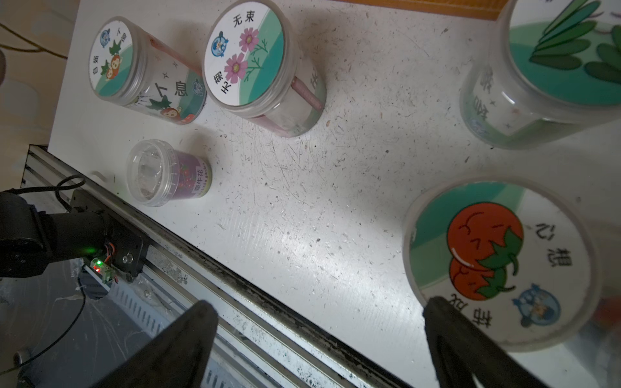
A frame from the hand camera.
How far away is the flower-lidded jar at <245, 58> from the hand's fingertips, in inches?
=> 6.8 in
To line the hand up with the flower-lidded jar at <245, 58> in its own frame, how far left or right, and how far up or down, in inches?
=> left: 2.2 in; up: 3.9 in
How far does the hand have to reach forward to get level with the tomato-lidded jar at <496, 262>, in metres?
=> 0.021 m
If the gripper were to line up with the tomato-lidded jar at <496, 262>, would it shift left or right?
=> right
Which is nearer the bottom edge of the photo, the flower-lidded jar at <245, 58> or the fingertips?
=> the fingertips
